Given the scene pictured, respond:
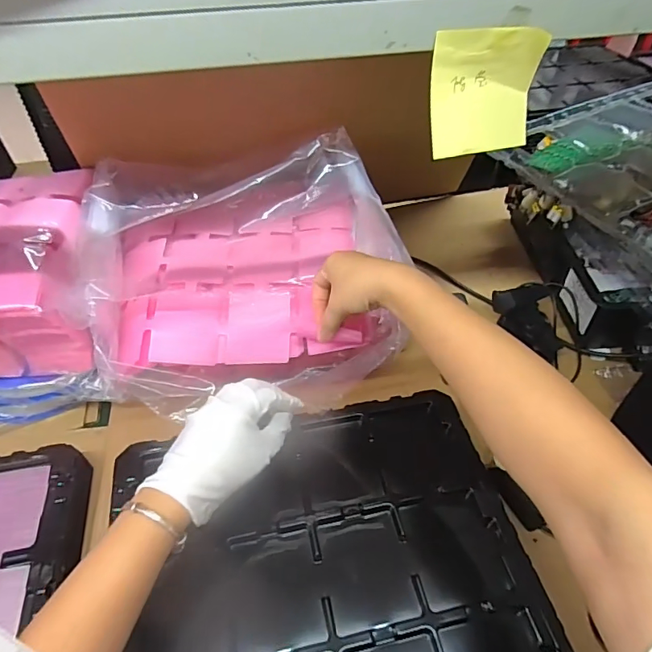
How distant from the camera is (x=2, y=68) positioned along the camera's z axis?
26.4 centimetres

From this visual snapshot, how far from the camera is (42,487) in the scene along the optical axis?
0.501m

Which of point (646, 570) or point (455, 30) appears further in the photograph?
point (455, 30)

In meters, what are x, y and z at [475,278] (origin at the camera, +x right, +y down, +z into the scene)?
(0.248, -0.079, 0.774)

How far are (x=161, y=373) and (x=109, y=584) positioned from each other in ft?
0.748

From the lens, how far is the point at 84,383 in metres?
0.574

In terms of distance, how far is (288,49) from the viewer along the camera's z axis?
11.26 inches

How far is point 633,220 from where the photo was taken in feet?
1.914

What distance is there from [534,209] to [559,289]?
0.407 feet

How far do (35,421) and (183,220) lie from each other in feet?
1.060

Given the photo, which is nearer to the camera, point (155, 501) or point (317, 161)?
point (155, 501)

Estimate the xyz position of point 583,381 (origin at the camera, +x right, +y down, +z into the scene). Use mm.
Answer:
(346, 75, 627)

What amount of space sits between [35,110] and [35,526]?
1.872ft

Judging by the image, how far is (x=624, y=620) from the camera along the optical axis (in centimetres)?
23.2

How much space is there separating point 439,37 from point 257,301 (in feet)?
1.117

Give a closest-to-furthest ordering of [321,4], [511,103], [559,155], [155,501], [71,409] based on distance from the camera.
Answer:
[321,4] < [511,103] < [155,501] < [71,409] < [559,155]

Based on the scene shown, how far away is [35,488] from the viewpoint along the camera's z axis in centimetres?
49.9

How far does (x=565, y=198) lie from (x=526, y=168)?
74mm

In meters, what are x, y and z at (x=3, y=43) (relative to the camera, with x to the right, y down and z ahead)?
(-0.177, -0.155, 0.256)

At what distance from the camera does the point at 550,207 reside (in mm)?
673

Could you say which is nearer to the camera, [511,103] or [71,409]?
[511,103]

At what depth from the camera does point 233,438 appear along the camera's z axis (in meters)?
0.399

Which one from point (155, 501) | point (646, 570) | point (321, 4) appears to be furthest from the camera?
point (155, 501)
